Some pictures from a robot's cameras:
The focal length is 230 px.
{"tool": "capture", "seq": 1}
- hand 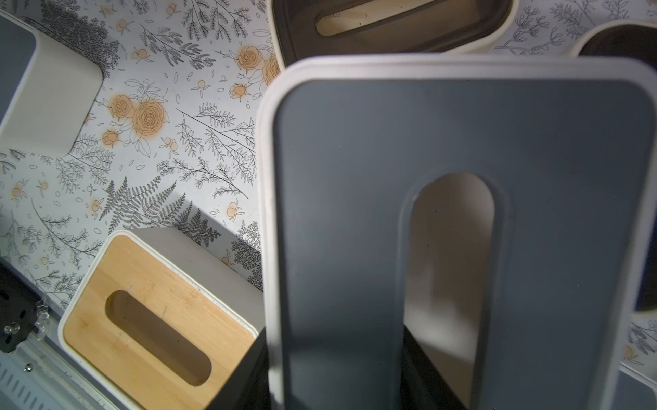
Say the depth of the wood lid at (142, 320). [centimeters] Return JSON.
{"result_cm": 21.2}
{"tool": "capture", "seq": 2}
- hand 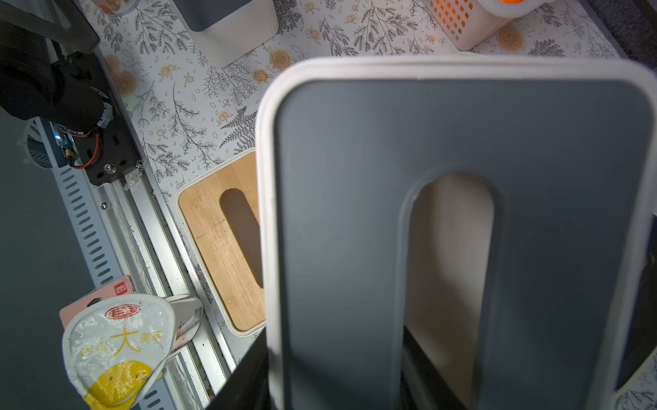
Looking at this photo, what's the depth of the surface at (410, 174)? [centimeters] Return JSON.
{"result_cm": 6.7}
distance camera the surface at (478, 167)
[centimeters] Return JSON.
{"result_cm": 6.7}
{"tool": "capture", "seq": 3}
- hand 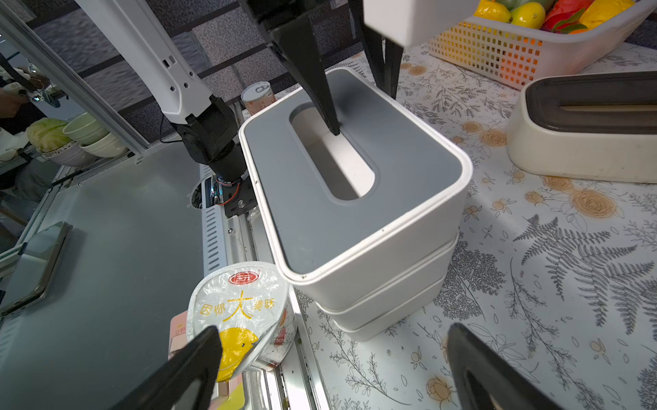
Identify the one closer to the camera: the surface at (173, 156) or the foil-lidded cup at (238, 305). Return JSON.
{"result": "foil-lidded cup at (238, 305)"}
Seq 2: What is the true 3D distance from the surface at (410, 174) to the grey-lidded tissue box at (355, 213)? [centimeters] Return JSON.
{"result_cm": 1.9}
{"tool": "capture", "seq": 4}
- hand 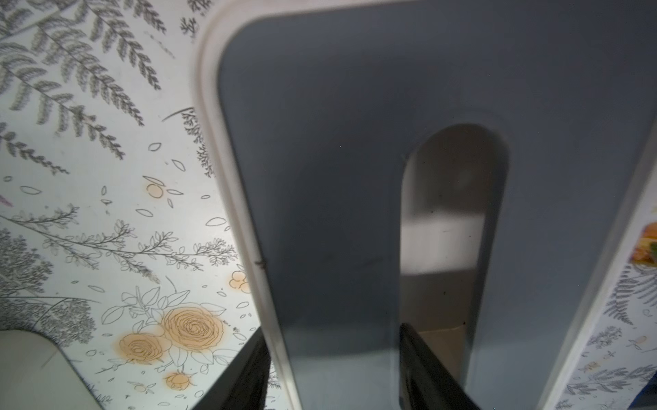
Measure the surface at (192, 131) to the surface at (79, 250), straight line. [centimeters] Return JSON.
{"result_cm": 9.6}
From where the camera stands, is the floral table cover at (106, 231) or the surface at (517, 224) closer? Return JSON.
{"result": "surface at (517, 224)"}
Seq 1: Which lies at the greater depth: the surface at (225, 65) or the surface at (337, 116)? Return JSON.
{"result": "surface at (225, 65)"}
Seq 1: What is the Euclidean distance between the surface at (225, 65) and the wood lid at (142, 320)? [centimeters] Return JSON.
{"result_cm": 26.8}
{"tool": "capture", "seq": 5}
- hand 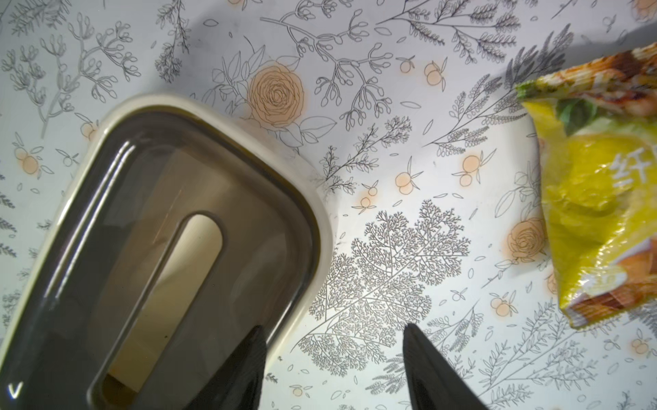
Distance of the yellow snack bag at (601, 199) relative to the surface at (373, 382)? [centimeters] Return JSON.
{"result_cm": 18.8}
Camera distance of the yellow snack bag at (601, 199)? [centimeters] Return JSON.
{"result_cm": 12.3}
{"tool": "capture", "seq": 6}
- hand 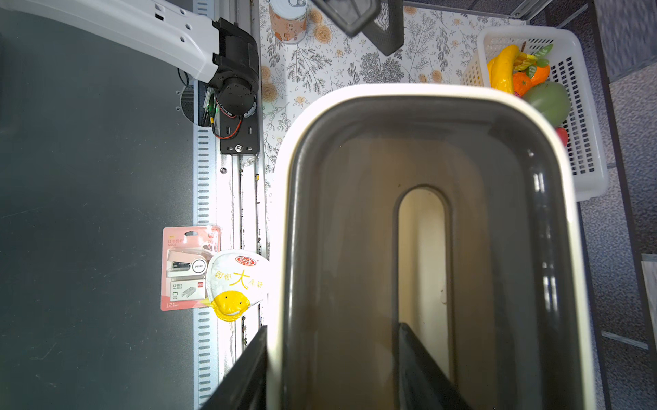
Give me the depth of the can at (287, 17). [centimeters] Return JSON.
{"result_cm": 43.8}
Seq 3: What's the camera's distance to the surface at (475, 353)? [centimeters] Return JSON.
{"result_cm": 7.2}
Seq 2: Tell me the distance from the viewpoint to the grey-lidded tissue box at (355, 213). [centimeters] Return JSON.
{"result_cm": 6.9}
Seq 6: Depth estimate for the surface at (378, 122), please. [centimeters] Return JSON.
{"result_cm": 8.2}
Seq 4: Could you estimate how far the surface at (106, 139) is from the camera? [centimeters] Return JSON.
{"result_cm": 10.7}
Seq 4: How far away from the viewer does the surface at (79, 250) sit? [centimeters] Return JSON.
{"result_cm": 12.8}
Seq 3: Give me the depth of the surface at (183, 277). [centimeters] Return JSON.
{"result_cm": 36.7}
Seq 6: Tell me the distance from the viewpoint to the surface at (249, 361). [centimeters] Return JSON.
{"result_cm": 6.7}
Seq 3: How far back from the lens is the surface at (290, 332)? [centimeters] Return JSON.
{"result_cm": 24.9}
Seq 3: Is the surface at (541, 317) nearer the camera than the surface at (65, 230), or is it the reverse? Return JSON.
{"result": "surface at (541, 317)"}
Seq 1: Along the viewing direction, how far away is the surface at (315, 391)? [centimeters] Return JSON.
{"result_cm": 7.7}
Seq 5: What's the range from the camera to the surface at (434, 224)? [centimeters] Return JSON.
{"result_cm": 16.8}
